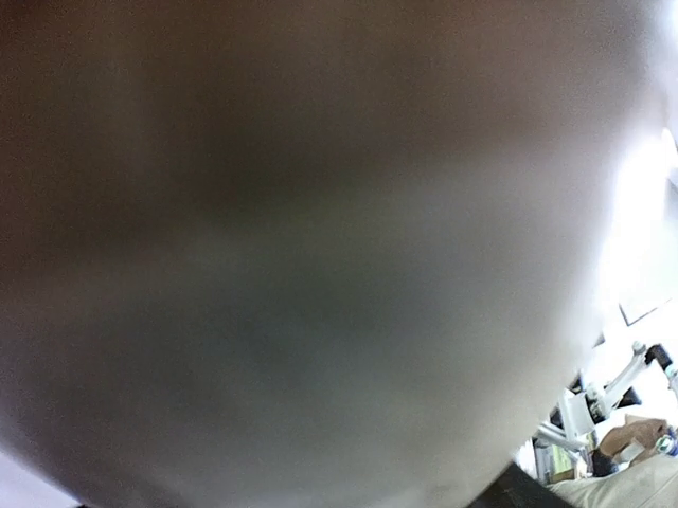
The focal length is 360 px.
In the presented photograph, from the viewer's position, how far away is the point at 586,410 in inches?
26.09
